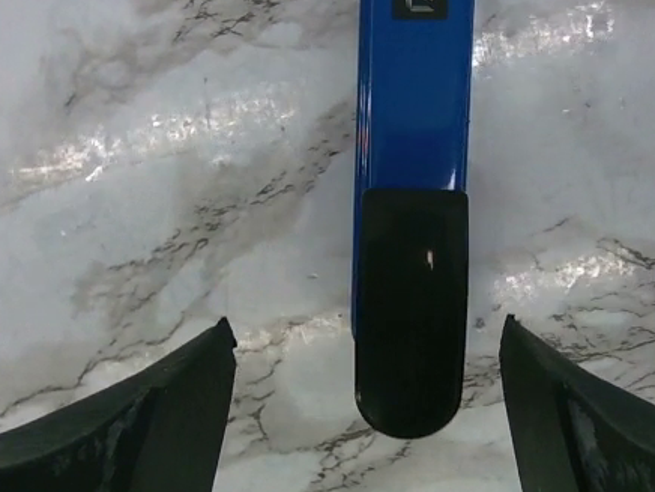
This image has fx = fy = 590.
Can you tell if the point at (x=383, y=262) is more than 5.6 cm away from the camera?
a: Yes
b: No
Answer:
a: Yes
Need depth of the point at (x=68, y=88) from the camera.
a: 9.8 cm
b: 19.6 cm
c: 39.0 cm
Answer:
b: 19.6 cm
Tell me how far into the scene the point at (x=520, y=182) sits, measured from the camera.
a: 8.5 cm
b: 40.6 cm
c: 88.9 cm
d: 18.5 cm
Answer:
d: 18.5 cm
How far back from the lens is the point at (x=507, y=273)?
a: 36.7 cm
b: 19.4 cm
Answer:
b: 19.4 cm
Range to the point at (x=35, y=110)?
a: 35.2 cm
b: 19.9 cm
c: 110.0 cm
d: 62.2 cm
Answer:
b: 19.9 cm
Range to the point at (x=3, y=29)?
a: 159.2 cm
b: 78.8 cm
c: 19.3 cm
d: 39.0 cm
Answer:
c: 19.3 cm
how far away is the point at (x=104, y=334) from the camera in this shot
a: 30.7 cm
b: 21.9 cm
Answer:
b: 21.9 cm
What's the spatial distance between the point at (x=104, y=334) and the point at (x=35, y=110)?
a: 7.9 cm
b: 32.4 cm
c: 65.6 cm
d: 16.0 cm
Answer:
a: 7.9 cm
